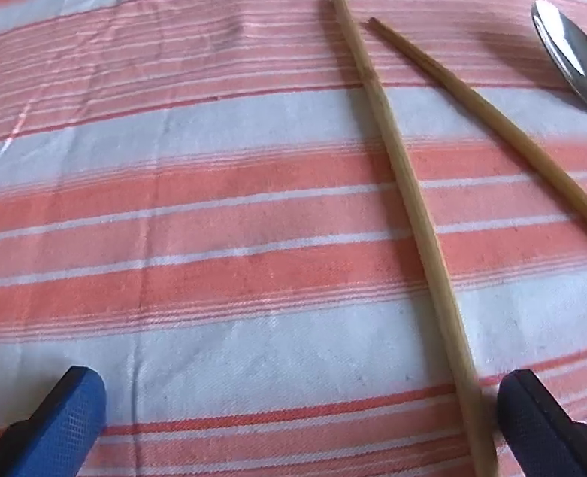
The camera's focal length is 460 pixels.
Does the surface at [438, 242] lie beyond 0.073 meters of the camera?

yes

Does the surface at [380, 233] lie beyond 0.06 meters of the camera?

yes

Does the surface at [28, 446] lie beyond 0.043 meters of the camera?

yes

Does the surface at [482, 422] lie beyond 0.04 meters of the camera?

yes

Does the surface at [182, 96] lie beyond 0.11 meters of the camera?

yes

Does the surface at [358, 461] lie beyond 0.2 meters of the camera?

no

